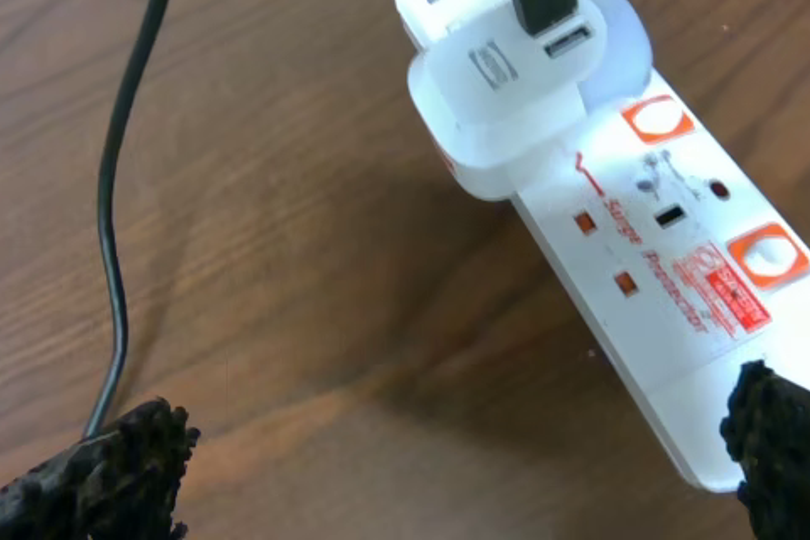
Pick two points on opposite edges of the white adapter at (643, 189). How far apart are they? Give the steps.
Physical span ≈ 6.7 cm
Opposite edges: (550, 260), (713, 137)
Span in the image = √((713 - 550)² + (260 - 137)²) = 204 px
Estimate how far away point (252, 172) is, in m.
0.234
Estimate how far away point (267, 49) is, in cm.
25.8
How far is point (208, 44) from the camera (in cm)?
26.7
